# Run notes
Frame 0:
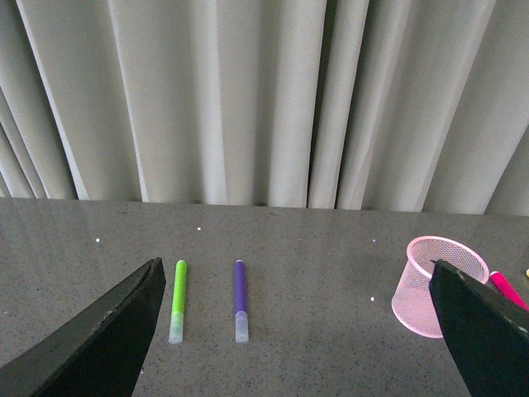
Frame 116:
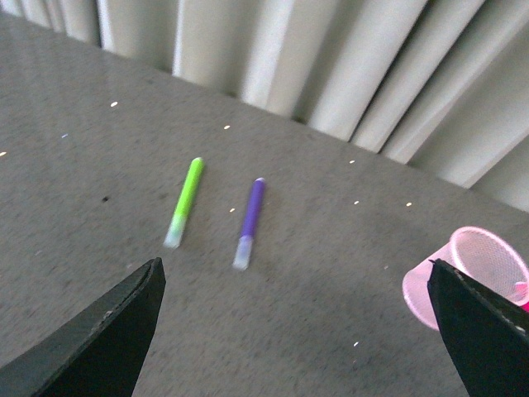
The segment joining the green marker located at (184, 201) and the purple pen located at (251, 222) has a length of 8 cm.
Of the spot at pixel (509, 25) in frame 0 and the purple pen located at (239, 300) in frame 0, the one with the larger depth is the spot at pixel (509, 25) in frame 0.
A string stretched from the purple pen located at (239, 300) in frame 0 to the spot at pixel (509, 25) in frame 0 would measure 59 cm.
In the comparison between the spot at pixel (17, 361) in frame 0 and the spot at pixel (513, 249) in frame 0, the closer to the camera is the spot at pixel (17, 361) in frame 0.
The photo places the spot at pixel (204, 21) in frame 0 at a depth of 50 cm.
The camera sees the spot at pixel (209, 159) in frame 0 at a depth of 63 cm.
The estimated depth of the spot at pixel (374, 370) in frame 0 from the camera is 37 cm.
